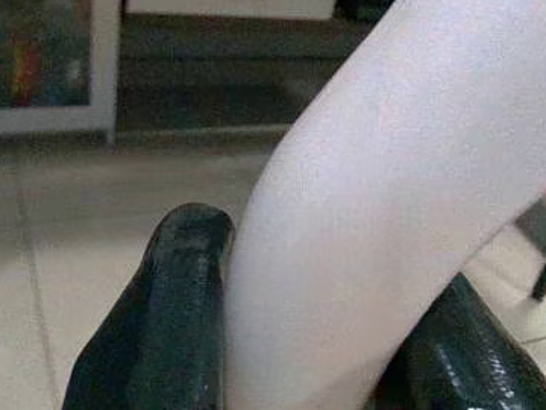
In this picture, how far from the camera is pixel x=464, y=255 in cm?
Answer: 6.4cm
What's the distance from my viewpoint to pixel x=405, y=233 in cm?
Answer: 6.1cm
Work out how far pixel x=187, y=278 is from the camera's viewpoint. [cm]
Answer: 7.1cm
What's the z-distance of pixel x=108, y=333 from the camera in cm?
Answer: 6.4cm
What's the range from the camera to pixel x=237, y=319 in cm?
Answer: 7.0cm
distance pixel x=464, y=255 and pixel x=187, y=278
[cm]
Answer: 3.0cm
